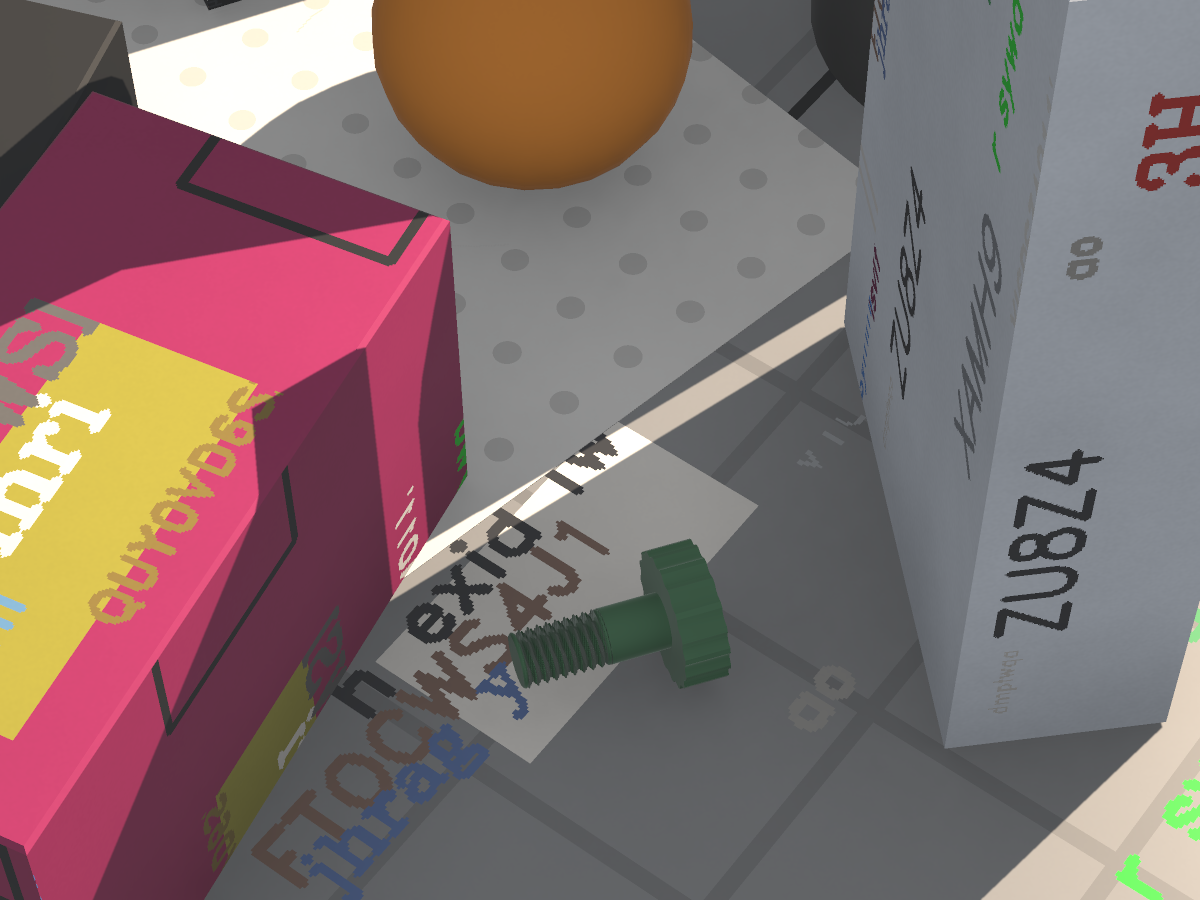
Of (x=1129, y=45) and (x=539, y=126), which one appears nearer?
(x=1129, y=45)

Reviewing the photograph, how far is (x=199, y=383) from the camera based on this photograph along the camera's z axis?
1.508 ft

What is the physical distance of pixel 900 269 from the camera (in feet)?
1.616

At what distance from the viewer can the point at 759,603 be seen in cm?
52.0

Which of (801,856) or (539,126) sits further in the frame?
(539,126)

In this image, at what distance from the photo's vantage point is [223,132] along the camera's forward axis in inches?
23.06

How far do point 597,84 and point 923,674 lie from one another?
12.1 centimetres

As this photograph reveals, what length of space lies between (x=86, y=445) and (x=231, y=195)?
2.09 inches

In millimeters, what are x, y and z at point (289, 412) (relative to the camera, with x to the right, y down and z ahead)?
(-47, -6, 456)

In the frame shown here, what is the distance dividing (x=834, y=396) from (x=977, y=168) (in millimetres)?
126

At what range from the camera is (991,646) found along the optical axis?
1.567 feet

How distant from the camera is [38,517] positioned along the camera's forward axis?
17.52 inches

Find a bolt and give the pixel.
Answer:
(638, 626)

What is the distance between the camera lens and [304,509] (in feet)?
1.526

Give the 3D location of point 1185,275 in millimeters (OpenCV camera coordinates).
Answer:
(79, -24, 408)

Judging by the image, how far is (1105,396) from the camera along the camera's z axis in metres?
0.428

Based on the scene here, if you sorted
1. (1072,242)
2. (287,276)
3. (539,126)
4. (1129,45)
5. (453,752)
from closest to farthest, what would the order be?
(1129,45) → (1072,242) → (287,276) → (453,752) → (539,126)

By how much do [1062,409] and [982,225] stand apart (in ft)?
0.094
